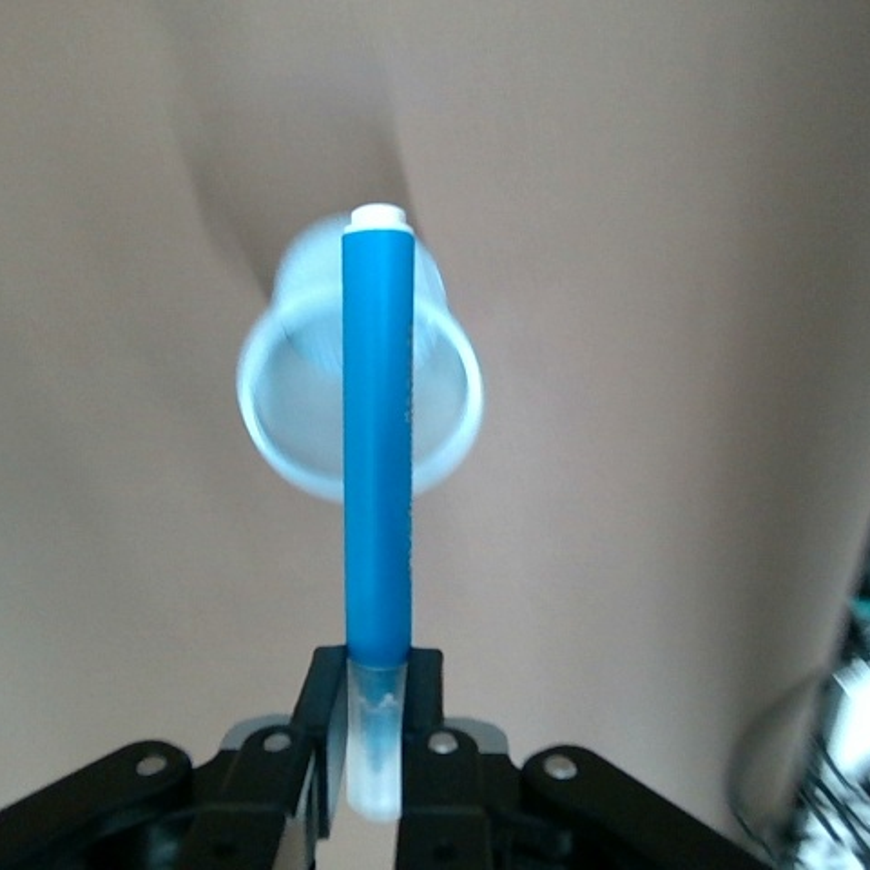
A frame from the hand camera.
| width across the blue marker | 0.5 in |
| the blue marker longest dimension | 5.0 in |
